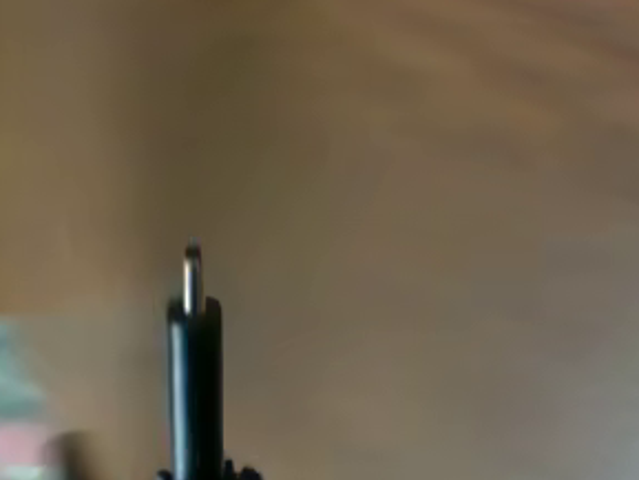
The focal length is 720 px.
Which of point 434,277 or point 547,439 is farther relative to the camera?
point 434,277

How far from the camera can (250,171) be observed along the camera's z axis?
0.30 metres

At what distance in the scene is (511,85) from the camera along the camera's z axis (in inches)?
7.45

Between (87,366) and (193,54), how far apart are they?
312 mm

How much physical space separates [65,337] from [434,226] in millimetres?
474

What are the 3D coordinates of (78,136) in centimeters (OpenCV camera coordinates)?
(-17.5, -7.6, 50.6)

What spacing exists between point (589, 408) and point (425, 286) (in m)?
0.06

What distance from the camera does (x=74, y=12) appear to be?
0.48 meters

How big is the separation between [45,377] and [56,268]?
0.15m

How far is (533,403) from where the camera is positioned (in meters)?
0.19

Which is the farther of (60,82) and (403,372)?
(60,82)

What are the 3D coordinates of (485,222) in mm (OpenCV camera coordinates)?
(42, -4, 200)

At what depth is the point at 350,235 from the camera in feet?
0.82

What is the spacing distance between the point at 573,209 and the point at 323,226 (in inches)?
3.92

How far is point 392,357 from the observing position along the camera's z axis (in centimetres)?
23.6

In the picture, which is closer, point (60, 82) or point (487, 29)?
point (487, 29)

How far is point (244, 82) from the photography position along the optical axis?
0.30m

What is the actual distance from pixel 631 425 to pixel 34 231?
0.60m

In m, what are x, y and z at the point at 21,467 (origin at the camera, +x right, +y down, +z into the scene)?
(-0.457, 0.352, 1.029)

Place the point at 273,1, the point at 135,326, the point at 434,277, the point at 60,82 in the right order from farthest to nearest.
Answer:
the point at 60,82 → the point at 135,326 → the point at 273,1 → the point at 434,277

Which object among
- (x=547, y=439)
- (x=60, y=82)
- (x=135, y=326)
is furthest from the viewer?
(x=60, y=82)

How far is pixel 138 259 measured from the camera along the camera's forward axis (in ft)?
1.39

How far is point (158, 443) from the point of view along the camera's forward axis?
0.43 m
